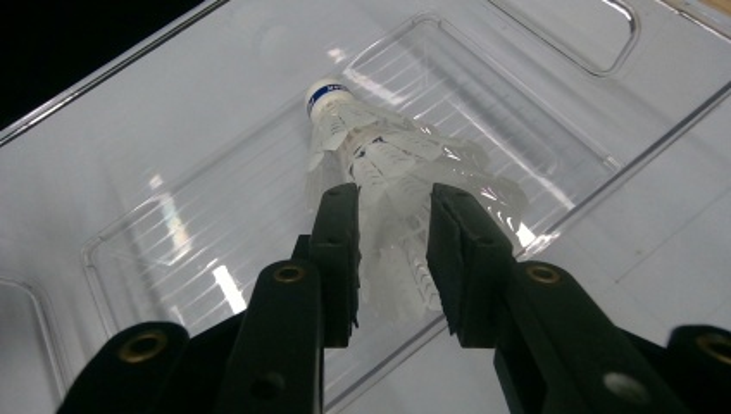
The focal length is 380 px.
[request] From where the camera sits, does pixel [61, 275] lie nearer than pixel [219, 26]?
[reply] Yes
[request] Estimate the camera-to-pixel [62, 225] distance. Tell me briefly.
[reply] From the viewpoint of this photo, pixel [62, 225] is 8.8 inches away.
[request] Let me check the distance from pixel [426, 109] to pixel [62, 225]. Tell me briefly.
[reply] The 3D distance between pixel [426, 109] and pixel [62, 225] comes to 8.9 inches.
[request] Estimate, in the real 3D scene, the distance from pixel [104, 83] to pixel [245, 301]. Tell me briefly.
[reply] The vector from pixel [104, 83] to pixel [245, 301] has a length of 7.8 inches.
